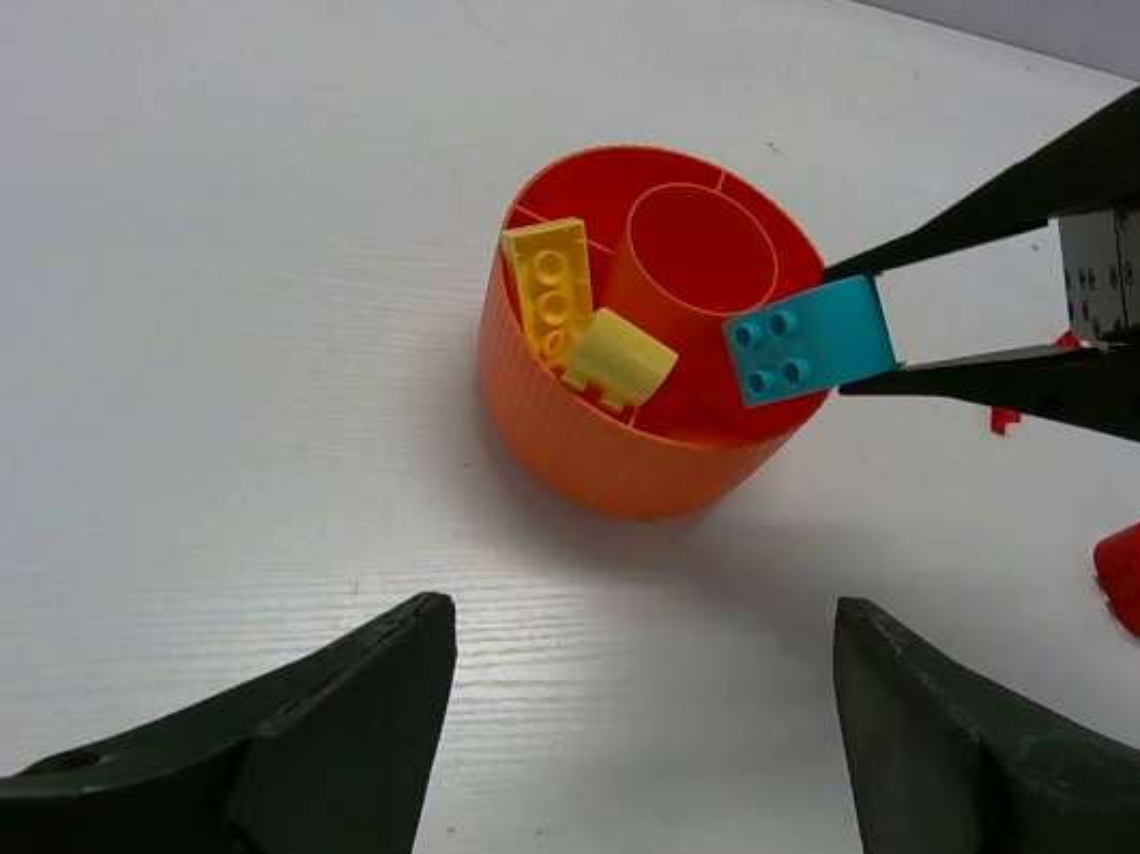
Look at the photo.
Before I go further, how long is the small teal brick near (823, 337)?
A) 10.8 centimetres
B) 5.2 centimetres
B
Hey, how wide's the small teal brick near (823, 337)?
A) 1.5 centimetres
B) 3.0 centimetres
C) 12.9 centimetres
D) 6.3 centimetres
B
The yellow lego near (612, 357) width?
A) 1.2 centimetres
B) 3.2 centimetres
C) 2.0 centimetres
B
